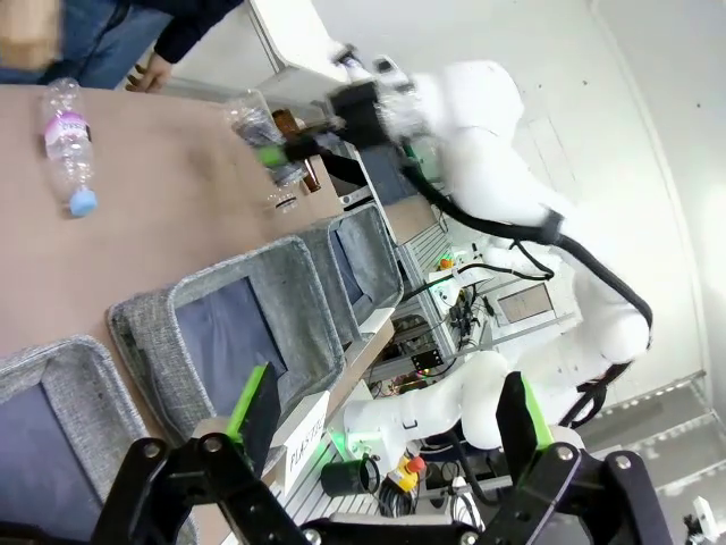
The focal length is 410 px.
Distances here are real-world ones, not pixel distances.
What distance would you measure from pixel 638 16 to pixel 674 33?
33.4 centimetres

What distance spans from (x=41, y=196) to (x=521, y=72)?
3358 mm

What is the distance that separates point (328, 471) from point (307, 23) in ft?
4.695

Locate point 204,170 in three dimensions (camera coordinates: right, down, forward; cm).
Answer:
(-25.4, -17.3, 61.4)

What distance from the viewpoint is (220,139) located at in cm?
67.4

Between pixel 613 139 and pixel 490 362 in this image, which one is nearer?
pixel 490 362

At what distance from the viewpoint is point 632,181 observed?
2.792 metres

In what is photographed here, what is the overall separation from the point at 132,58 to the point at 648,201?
11.649ft

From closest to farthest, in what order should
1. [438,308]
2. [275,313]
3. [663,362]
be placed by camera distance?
[275,313], [438,308], [663,362]

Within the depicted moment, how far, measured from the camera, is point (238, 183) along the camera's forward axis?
684mm

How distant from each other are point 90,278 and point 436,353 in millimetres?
1893

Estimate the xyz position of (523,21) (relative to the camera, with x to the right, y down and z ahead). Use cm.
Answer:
(129.1, -206.6, 267.6)

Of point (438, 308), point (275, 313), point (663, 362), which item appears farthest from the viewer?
point (663, 362)

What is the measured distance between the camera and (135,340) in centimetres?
37.1

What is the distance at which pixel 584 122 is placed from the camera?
279.8 centimetres

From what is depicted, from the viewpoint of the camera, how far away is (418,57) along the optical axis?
120.99 inches

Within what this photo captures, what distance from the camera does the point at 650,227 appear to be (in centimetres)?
283.0

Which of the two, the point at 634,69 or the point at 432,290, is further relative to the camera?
the point at 634,69

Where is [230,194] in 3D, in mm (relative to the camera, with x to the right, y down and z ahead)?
(-220, -140, 654)

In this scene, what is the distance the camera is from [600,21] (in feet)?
8.116

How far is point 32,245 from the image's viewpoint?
327 millimetres

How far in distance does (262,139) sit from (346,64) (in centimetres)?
15.1

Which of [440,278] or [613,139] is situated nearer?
[440,278]
